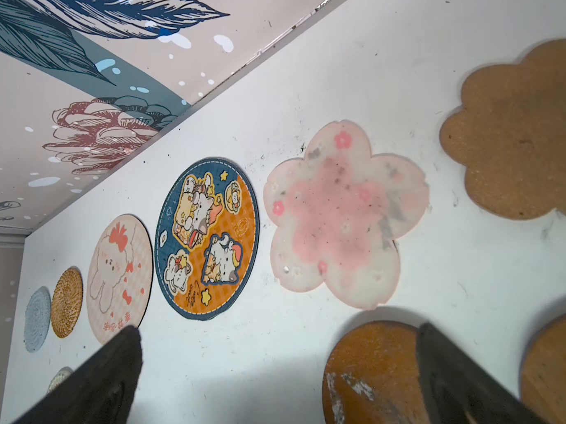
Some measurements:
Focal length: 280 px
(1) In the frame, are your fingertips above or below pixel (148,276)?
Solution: below
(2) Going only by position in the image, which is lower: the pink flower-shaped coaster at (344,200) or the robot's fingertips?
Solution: the robot's fingertips
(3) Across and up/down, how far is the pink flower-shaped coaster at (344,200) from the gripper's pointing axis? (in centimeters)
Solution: right by 5.9 centimeters; down by 3.9 centimeters
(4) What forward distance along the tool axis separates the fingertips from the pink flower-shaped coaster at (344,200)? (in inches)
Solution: 6.1 inches
